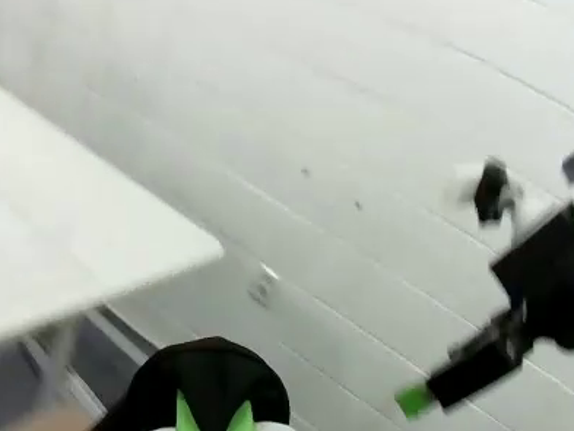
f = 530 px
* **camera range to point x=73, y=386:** 1.57 m
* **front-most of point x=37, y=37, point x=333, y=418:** Point x=333, y=418
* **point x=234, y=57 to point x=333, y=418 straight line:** 1.15 m
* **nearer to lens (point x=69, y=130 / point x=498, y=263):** Point x=498, y=263
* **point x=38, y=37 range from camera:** 1.97 m
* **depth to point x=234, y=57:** 1.53 m
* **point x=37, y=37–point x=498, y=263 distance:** 2.16 m
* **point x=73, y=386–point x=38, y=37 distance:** 1.42 m
